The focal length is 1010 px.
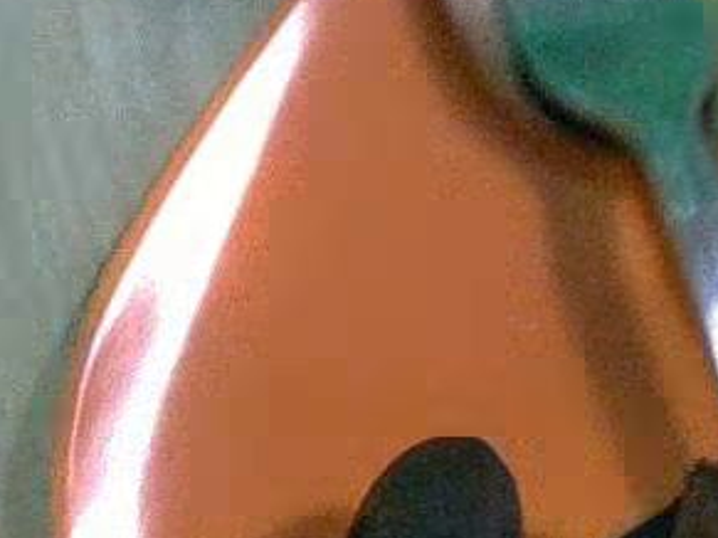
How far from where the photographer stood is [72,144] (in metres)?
0.159

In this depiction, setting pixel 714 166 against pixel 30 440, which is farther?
pixel 30 440

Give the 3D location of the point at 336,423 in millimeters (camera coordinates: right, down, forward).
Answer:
(-3, 19, 124)

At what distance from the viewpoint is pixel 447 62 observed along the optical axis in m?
0.136

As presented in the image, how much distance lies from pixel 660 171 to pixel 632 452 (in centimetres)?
3.5

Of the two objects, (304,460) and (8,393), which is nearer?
(304,460)

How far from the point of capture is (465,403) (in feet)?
0.404

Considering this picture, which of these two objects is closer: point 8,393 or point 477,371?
point 477,371

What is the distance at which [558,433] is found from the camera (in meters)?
0.121

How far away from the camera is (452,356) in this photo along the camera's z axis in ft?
0.410

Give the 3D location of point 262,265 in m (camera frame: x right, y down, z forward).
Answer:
(-0.012, 0.000, 0.132)

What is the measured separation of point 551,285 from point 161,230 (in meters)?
0.052

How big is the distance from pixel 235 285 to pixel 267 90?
0.028 metres

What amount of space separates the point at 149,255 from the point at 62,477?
1.19 inches

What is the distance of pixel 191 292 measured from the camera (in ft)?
0.439

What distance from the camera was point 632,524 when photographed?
0.380 feet

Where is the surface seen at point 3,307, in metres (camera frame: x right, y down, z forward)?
(-0.050, 0.006, 0.154)

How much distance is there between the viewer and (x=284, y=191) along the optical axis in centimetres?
13.5

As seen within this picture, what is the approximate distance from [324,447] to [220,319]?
0.022 metres

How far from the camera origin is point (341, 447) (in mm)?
123
